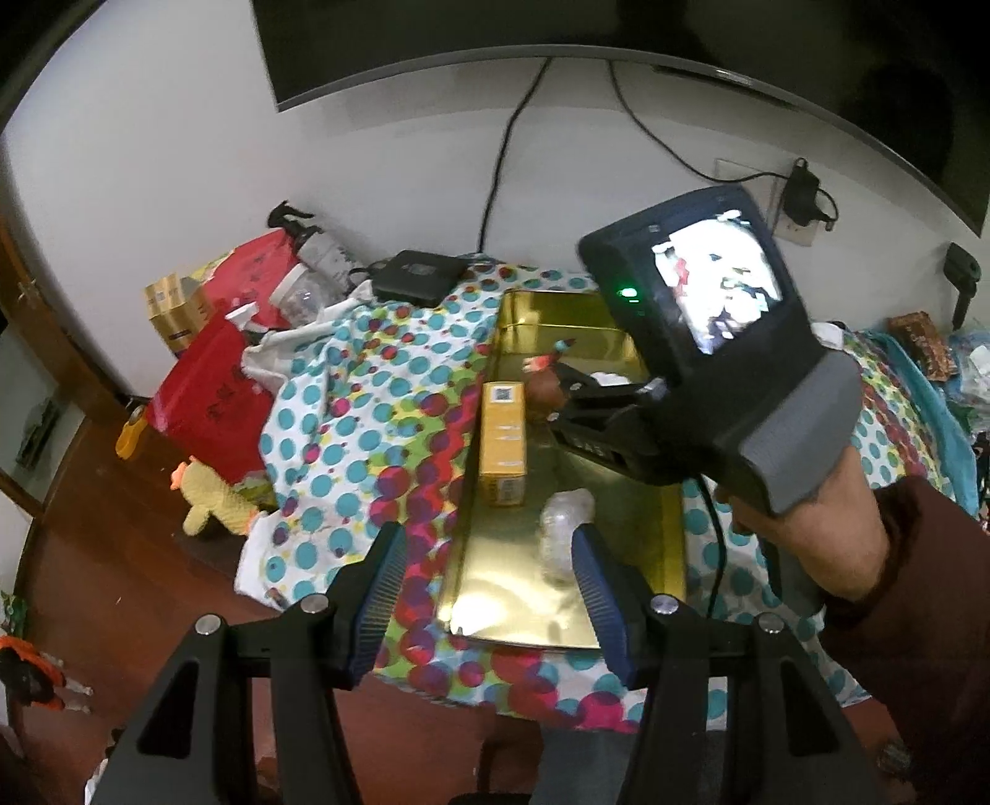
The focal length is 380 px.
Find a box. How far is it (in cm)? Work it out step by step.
Position in the image: (503, 409)
Endpoints: (502, 382), (502, 505)
Apparent size = 505 − 382 = 123 px
True size ≈ 9.6 cm
Depth = focal length × true size ÷ apparent size = 380 × 9.6 ÷ 123 = 29.7 cm
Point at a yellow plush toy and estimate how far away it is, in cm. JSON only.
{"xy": [208, 493], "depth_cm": 43.2}
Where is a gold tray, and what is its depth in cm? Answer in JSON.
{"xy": [496, 594], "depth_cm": 25.5}
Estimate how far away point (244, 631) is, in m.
0.067
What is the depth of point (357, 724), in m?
0.641
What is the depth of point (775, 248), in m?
0.104
